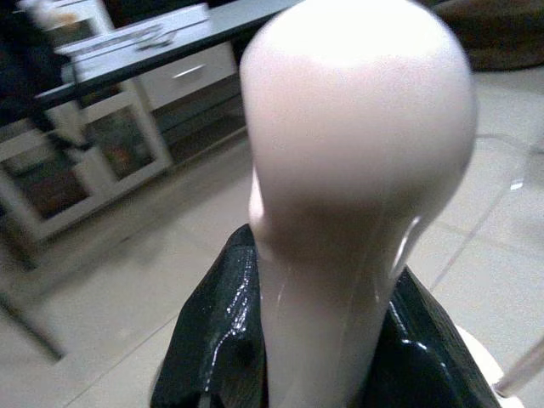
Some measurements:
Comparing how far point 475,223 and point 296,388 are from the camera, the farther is point 475,223.
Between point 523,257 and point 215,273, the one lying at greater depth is point 523,257.
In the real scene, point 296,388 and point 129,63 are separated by 92 centimeters, point to point.
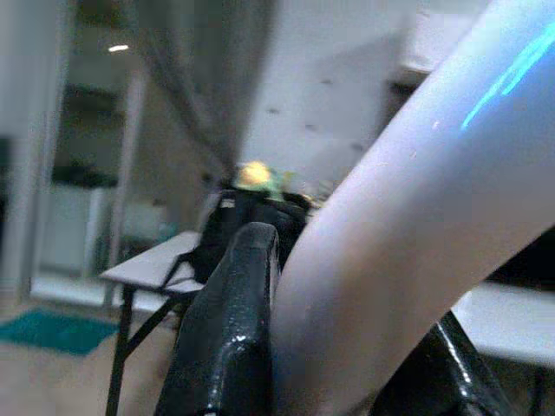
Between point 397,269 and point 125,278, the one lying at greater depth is point 125,278.
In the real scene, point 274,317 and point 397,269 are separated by 3 centimeters, point to point.
